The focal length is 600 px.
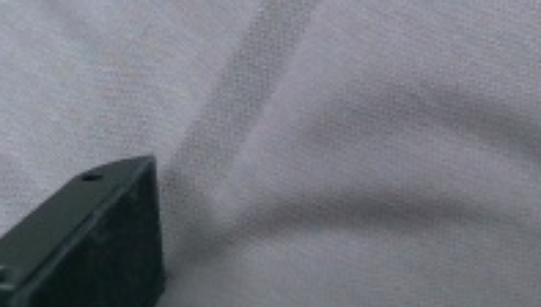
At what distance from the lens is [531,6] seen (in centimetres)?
13.0

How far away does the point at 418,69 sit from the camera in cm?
12.4

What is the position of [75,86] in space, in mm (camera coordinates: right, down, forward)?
(-41, -14, 132)

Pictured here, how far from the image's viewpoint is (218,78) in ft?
0.424

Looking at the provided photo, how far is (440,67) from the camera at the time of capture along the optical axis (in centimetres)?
12.4

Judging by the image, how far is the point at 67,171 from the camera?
0.395 feet

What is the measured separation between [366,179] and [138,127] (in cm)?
4.8

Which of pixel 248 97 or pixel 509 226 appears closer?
pixel 509 226

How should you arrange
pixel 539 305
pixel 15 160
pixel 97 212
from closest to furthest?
pixel 97 212, pixel 539 305, pixel 15 160

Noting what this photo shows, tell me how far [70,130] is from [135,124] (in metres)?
0.013

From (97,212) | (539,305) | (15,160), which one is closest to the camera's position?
(97,212)

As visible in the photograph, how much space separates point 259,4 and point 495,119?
0.059 meters

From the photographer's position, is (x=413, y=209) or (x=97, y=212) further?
(x=413, y=209)

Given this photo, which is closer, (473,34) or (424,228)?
(424,228)

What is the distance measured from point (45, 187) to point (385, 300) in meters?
0.066

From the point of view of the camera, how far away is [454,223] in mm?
107

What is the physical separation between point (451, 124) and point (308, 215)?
0.034 meters

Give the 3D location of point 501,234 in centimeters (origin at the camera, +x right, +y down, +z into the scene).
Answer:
(4.2, 1.5, 10.5)

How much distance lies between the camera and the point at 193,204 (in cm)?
11.1

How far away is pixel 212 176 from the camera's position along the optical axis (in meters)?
0.120

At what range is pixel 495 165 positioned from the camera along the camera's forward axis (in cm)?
11.2

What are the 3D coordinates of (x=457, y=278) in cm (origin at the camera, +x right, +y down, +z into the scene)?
(3.3, 2.2, 10.3)

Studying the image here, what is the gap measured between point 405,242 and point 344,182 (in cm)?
1.6
